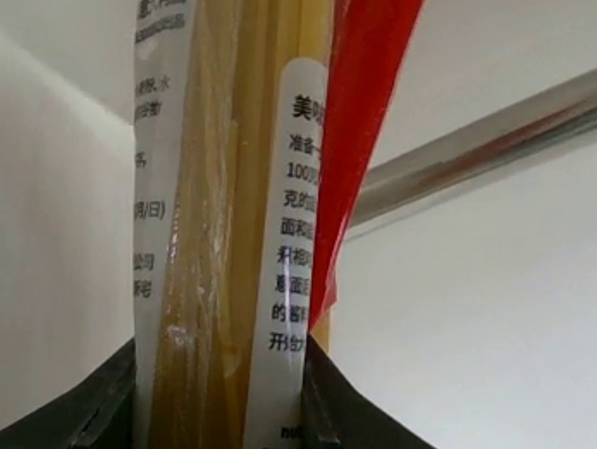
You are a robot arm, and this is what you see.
Prompt: Is the spot at x=522, y=162 further back in the scene than the spot at x=313, y=0?
Response: yes

Prompt: Estimate how far from the lens the spot at x=110, y=178 is. I need it in cm. A rough figure will do. Leave out the unit.
Response: 25

Prompt: How far from the spot at x=164, y=71 is the spot at x=391, y=217 in cm? A rough figure will do. Leave out the unit.
Response: 19

Prompt: farther from camera: the spot at x=453, y=257 than the spot at x=391, y=217?
Response: yes

Prompt: I'd like the distance from the camera to the spot at x=265, y=126. I need it in cm. A rough figure will do. Leave out the unit.
Response: 10

Prompt: Please determine how far apart the spot at x=110, y=178 and the spot at x=453, y=257 are. I need it in cm. A rough figure will do. Leave out the unit.
Response: 19

Prompt: How much distance separates the camera from the spot at x=164, y=71 in cm? A rough figure will do. Leave out the unit.
Response: 10

